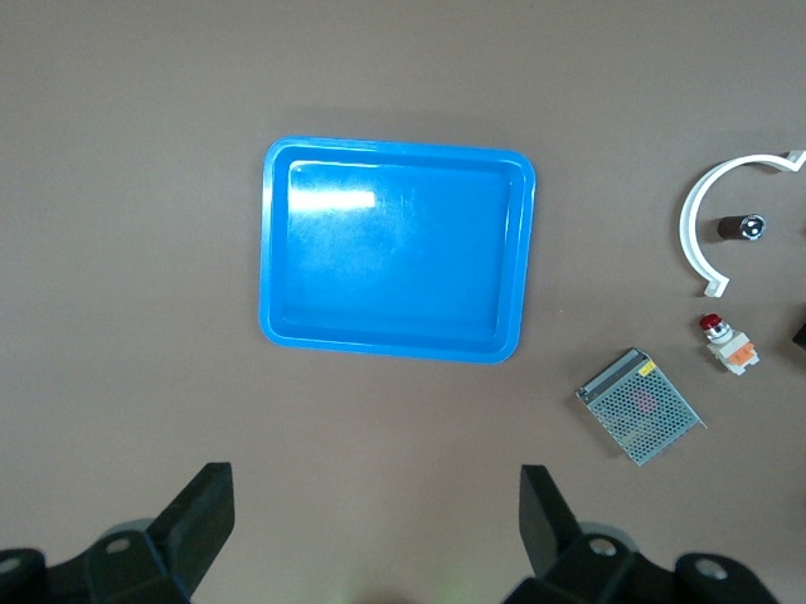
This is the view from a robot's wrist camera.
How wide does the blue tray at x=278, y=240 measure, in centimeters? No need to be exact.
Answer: 34 cm
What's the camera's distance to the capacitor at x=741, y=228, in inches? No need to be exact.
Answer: 23 in
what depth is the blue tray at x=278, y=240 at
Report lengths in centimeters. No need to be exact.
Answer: 63 cm
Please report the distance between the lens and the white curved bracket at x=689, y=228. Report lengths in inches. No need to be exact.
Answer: 24 in
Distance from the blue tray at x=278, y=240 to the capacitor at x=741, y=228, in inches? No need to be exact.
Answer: 22 in
